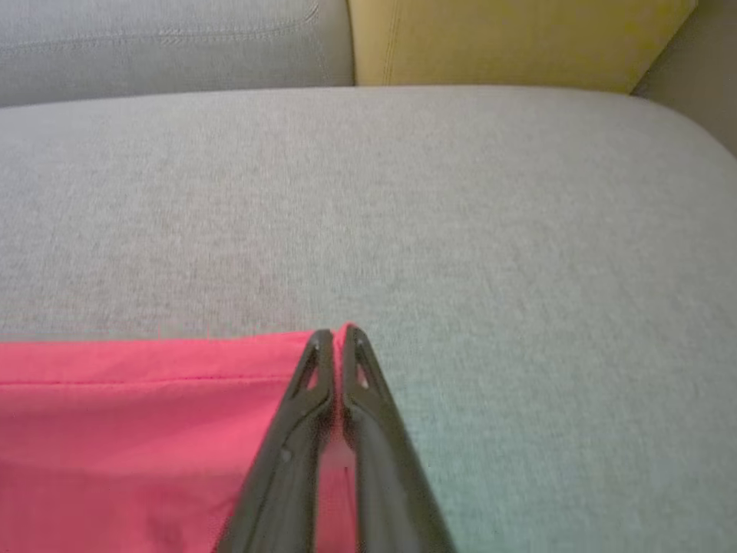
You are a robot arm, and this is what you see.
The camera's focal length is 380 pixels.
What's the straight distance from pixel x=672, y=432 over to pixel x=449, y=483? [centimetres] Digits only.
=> 11.2
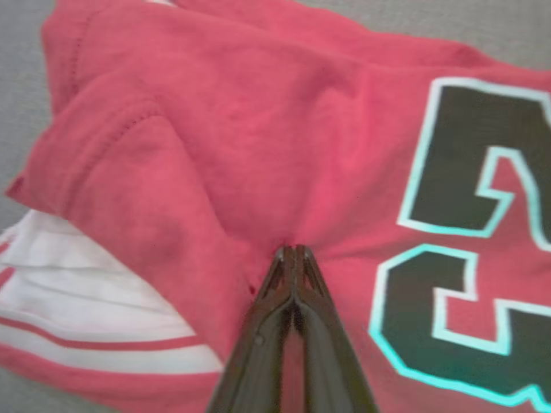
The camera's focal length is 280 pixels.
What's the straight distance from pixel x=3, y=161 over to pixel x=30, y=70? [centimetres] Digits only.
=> 5.8
